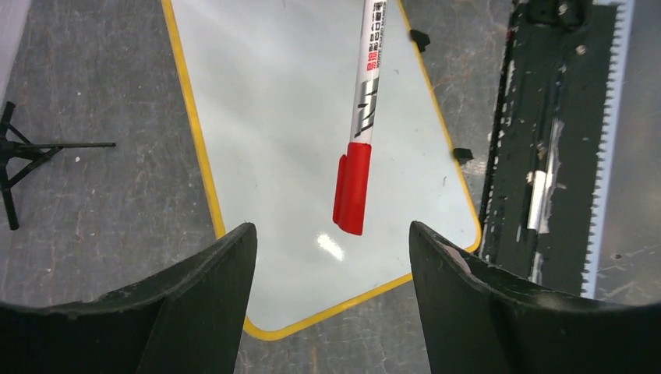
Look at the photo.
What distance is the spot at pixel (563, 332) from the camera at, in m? That's 0.045 m.
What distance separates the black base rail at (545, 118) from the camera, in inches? Depth: 15.9 in.
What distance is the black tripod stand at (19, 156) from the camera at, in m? 0.442 m, roughly.
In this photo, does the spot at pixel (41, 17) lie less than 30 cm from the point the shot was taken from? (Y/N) N.
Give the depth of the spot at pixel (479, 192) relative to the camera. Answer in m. Approximately 0.404 m.
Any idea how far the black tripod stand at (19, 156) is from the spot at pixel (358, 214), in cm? Straight line: 52.1 cm.
